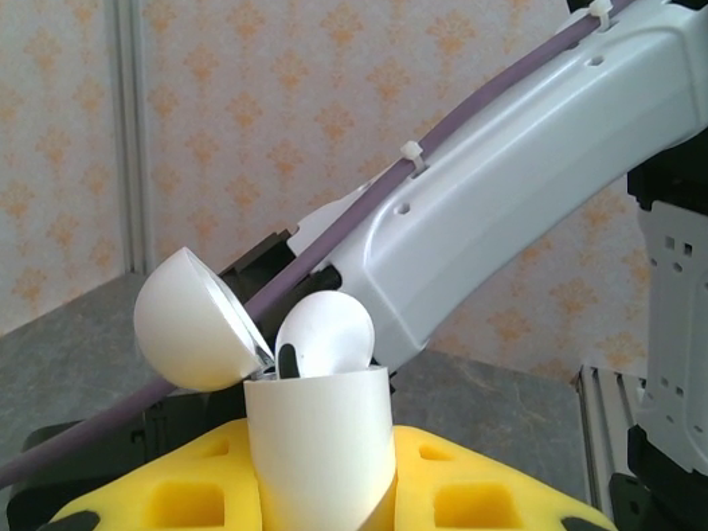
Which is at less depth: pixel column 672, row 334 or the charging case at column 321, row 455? the charging case at column 321, row 455
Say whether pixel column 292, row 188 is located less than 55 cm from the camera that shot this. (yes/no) no
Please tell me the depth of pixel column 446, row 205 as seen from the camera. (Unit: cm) 18.9 cm
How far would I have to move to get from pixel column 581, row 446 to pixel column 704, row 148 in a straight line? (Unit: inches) 16.7 in
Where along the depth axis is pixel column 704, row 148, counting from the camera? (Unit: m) 0.246 m
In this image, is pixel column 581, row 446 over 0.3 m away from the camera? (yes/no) yes
